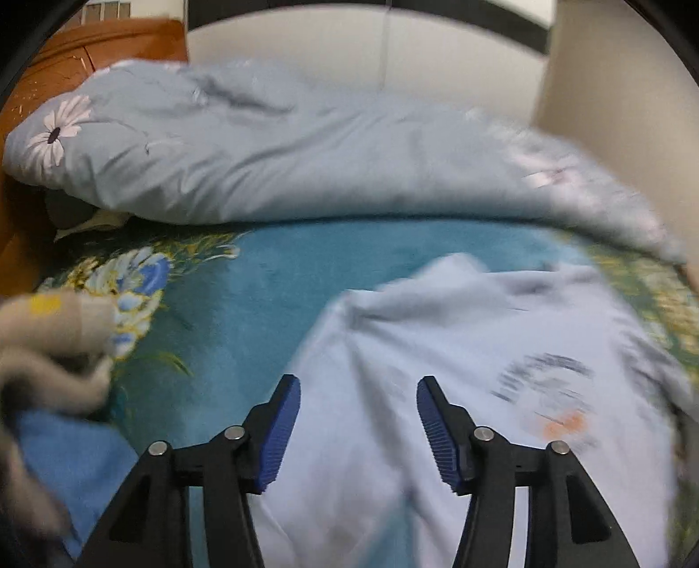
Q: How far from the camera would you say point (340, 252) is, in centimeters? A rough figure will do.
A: About 31 cm.
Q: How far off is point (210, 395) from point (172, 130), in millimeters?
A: Looks like 403 mm.
